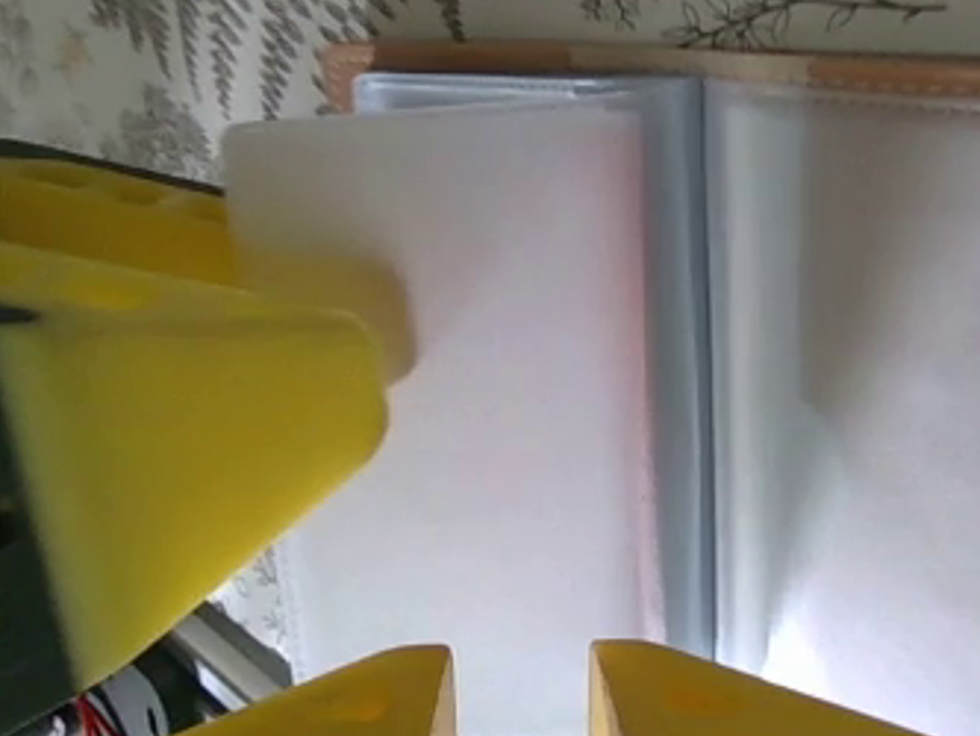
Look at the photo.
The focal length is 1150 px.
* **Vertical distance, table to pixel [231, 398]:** 74 mm
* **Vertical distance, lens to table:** 124 mm
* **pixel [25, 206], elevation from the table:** 71 mm
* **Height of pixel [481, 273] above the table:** 32 mm
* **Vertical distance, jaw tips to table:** 70 mm
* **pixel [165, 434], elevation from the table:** 81 mm
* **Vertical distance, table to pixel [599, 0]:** 0 mm
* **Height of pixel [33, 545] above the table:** 94 mm
